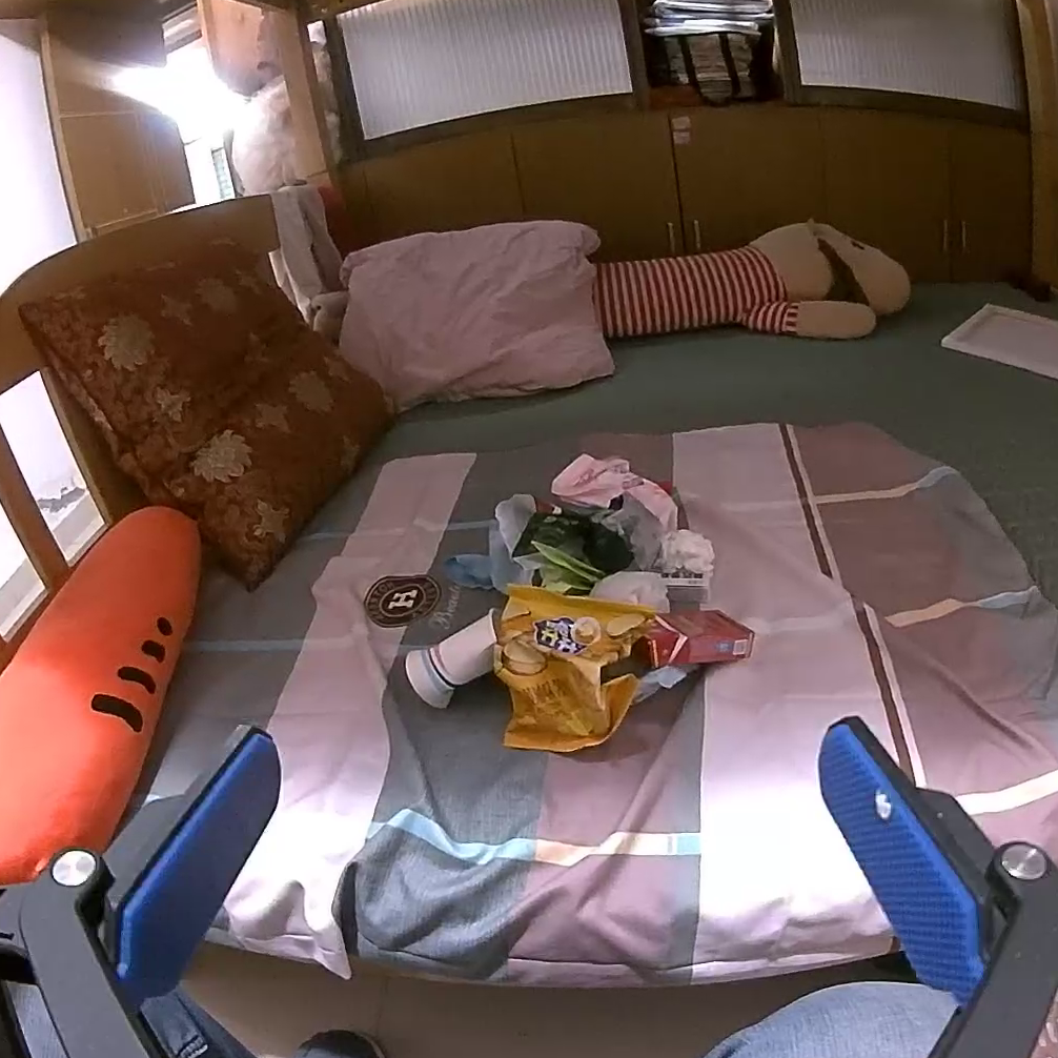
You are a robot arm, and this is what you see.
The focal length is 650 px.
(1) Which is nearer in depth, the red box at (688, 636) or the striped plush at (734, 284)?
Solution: The red box is closer.
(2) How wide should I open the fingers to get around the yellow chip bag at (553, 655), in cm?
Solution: I'd put it at 10.2 cm.
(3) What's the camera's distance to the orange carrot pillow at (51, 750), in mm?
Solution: 383 mm or so.
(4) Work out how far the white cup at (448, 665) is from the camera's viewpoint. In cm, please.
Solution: The camera is 48.1 cm from the white cup at (448, 665).
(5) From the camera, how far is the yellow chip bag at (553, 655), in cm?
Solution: The yellow chip bag at (553, 655) sits about 45.1 cm away.
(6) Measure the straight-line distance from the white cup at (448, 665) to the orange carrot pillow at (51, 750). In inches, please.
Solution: About 13.6 in, straight-line.
